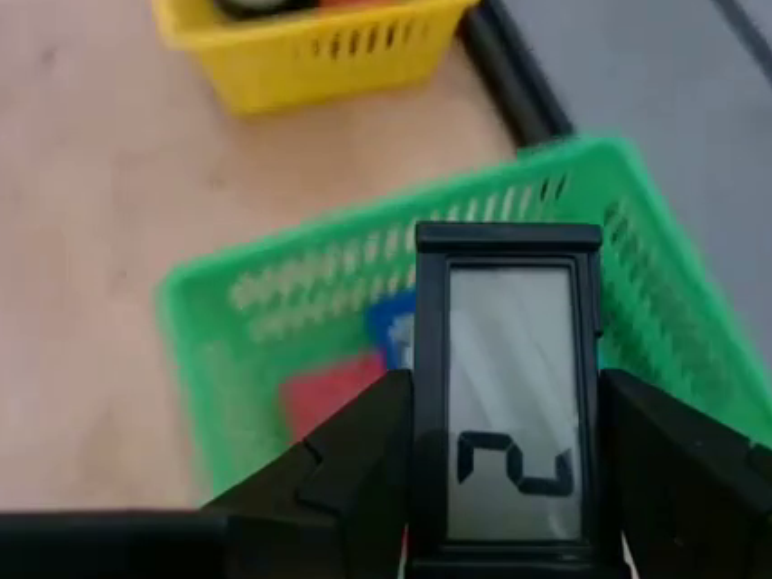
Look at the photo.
1. How far from the tips of my gripper is the green tray at column 261, row 304? [inches]
4.0 inches in a straight line.
